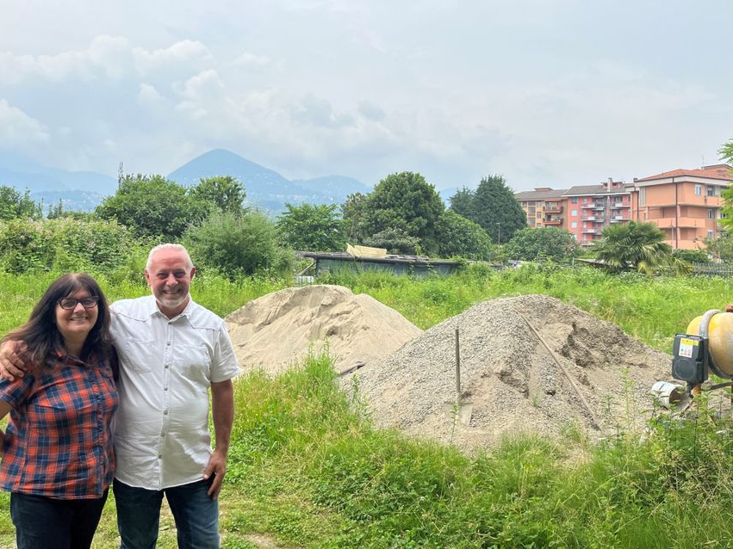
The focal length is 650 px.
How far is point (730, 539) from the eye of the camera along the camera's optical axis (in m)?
3.25

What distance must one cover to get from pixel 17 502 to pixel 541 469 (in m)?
3.20

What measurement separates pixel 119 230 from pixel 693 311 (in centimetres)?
1857

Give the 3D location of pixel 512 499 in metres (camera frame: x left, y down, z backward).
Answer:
(-0.91, 1.40, -4.06)

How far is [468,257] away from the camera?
46992 millimetres

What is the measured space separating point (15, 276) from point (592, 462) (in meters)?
15.3

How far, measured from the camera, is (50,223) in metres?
20.3

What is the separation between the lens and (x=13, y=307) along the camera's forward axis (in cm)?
1294

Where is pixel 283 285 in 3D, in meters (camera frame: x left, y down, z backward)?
(2.10, 0.27, -16.47)

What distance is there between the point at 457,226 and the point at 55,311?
48518mm

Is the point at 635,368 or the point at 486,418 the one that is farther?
the point at 635,368

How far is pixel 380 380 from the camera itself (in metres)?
6.93

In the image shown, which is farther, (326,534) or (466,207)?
(466,207)

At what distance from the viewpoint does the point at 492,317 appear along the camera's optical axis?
23.8 feet

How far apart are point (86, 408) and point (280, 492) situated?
2.55 metres

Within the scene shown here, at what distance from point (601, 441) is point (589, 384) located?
7.17 ft

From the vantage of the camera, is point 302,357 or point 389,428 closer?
point 389,428

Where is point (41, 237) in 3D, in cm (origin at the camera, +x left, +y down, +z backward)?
(923, -106, -1840)

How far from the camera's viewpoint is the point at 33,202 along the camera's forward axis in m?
41.2

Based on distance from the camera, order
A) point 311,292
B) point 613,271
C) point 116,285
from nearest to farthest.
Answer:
point 311,292 → point 116,285 → point 613,271

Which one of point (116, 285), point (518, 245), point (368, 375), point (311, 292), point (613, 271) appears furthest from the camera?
point (518, 245)

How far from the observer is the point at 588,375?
7.07 m

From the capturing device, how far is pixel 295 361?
24.5ft
